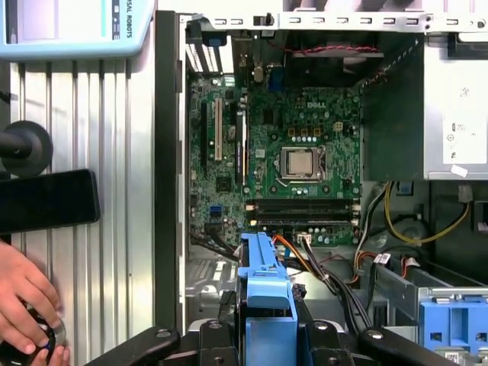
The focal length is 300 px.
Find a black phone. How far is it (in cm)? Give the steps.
Pixel: (56, 200)
Endpoints: (44, 175), (50, 227)
Span in pixels = √((50 - 44)² + (227 - 175)²) = 52 px
Actual span ≈ 7.7 cm
Distance from the camera = focal length · actual span / span in pixels = 300 · 7.7 / 52 = 44.4 cm
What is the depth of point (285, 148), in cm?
42.8
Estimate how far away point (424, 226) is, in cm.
43.9
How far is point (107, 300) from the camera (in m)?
0.450
